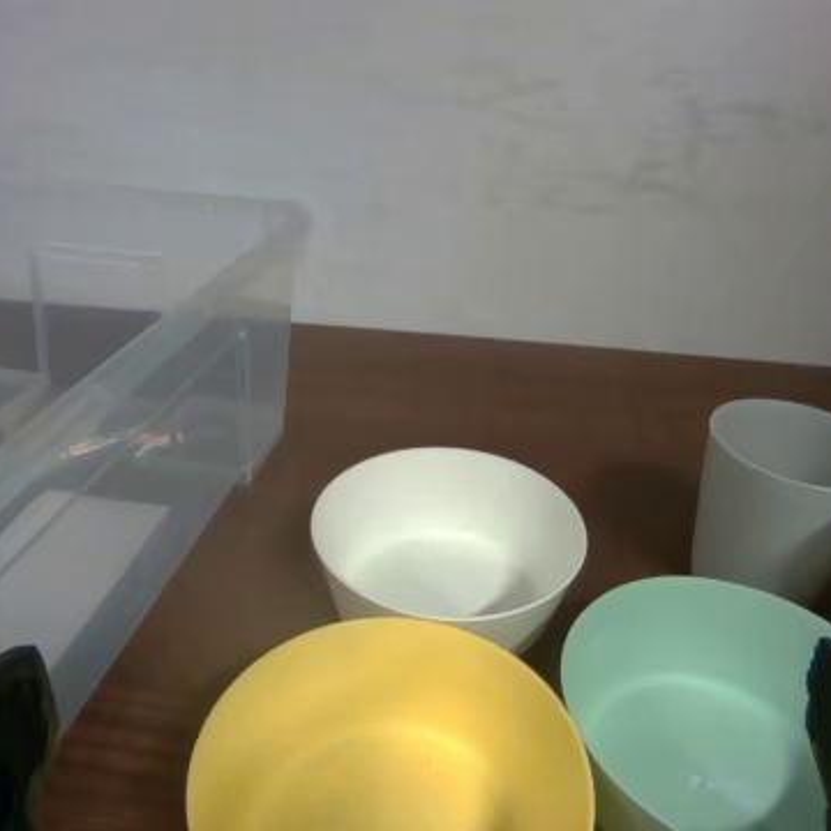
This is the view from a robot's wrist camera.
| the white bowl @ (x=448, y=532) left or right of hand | right |
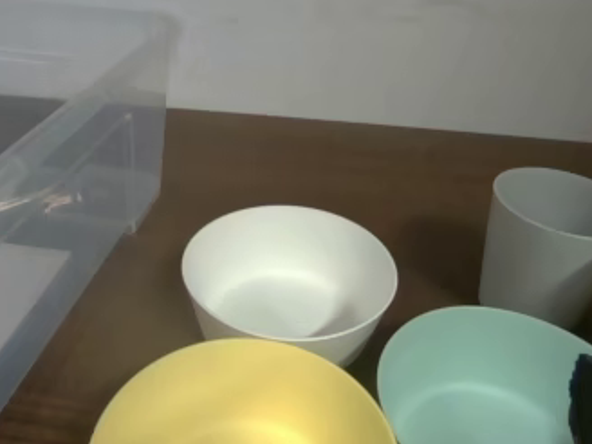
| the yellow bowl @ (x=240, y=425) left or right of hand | left |
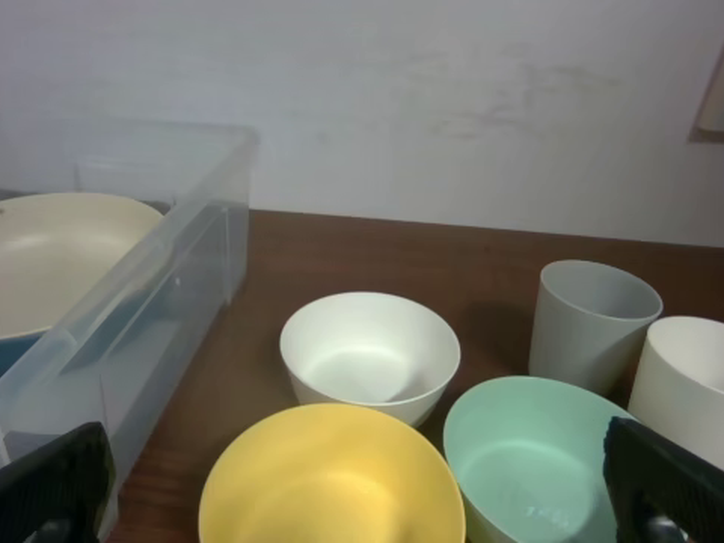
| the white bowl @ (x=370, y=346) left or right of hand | right |
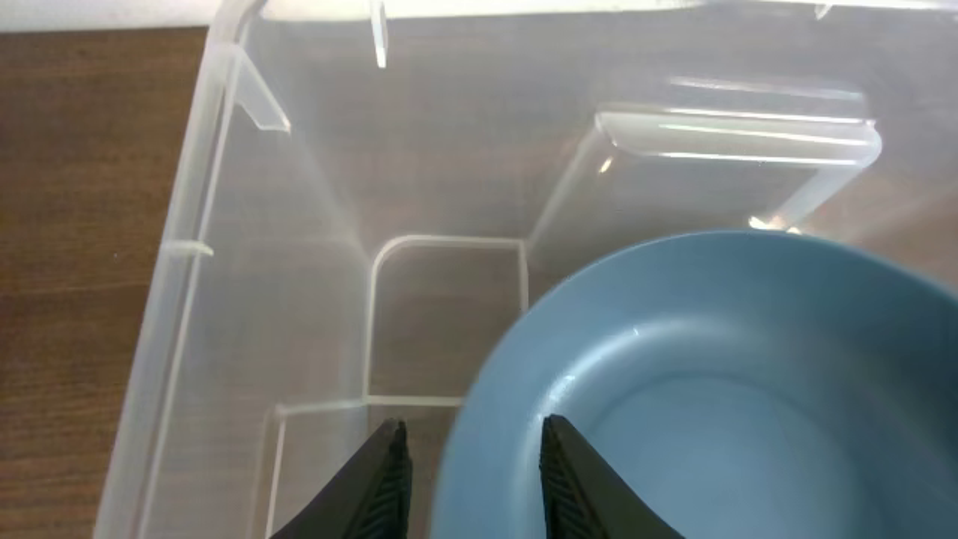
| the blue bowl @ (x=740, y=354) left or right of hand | right |
